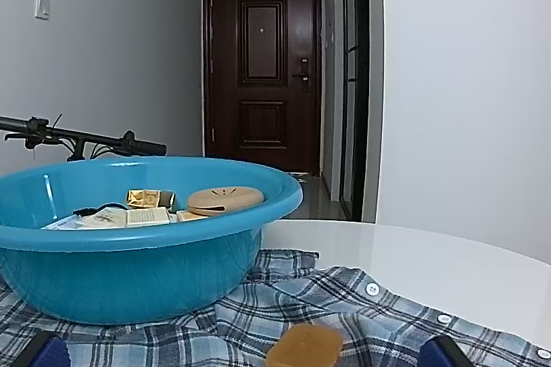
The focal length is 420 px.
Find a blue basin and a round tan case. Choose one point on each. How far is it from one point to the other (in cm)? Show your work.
Blue basin: at (121, 265), depth ≈ 27.3 cm
Round tan case: at (226, 199), depth ≈ 41.2 cm
Difference in the image plane ≈ 8.3 cm
Depth difference = 41.2 - 27.3 = 13.9 cm
Total distance = √(difference in the image plane² + depth difference²) = √(8.3² + 13.9²) = 16.2 cm
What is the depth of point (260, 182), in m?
0.460
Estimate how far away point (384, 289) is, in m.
0.378
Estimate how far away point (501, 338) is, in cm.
28.8
